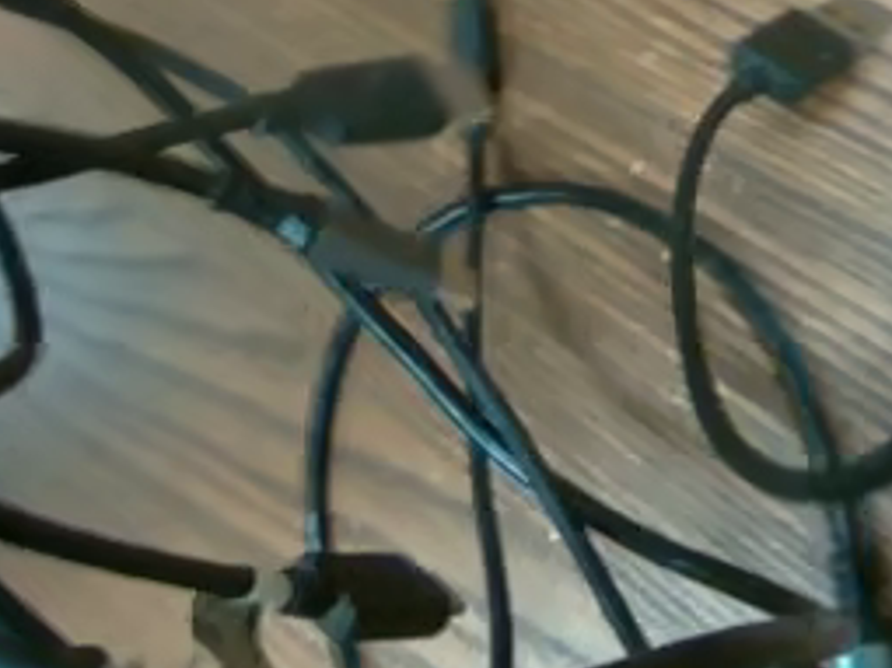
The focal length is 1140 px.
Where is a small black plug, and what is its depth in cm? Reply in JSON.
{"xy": [795, 54], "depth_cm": 21.9}
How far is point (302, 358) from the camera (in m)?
0.287
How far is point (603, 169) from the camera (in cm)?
24.2
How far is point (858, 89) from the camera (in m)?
0.213
